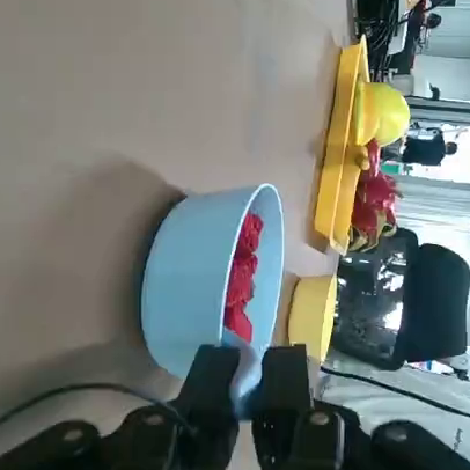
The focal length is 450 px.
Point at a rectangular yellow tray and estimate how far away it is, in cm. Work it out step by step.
Position in the image: (340, 169)
Endpoints: (329, 243), (360, 41)
Size in the image = sqrt((360 - 329)**2 + (243 - 41)**2) = 204 px
Real size ~ 30.5 cm
Distance = focal length * real size / size in the image = 450 * 30.5 / 204 = 67.3 cm
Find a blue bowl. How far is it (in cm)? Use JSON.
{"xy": [189, 264], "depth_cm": 19.7}
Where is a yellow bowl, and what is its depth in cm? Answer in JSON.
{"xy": [315, 295], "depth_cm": 56.7}
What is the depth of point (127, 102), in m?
0.191
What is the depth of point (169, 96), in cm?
22.4
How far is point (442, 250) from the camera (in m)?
1.552
